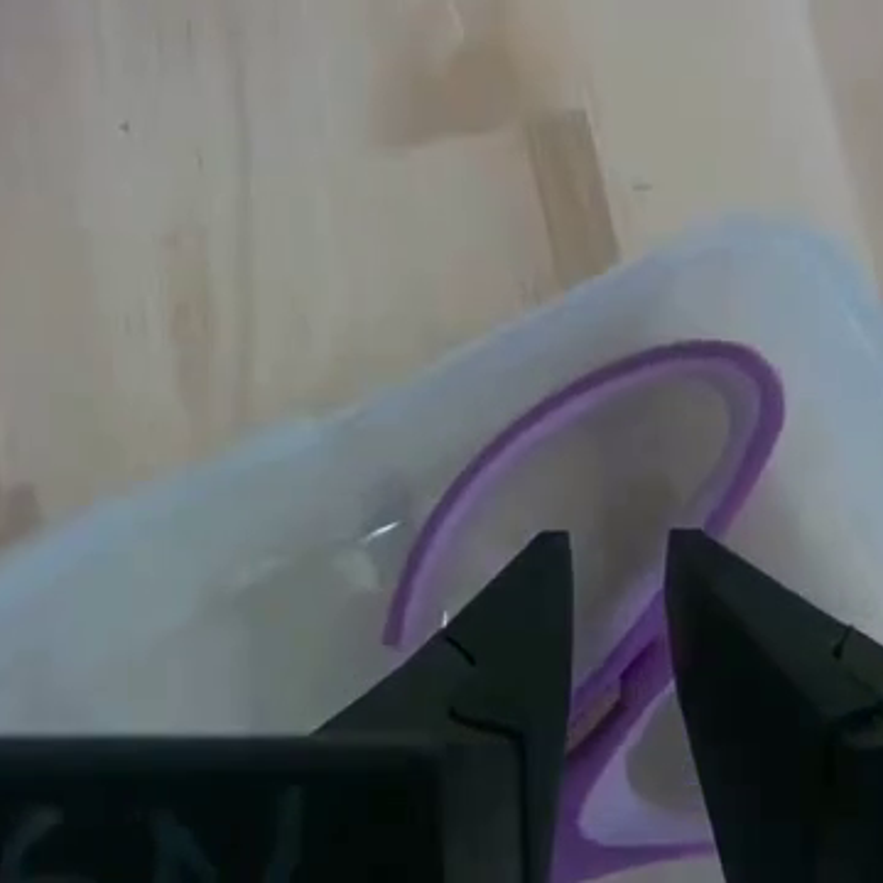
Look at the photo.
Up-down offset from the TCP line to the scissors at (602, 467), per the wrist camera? Up 0.004 m.
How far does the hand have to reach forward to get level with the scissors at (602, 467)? Around 0.030 m.
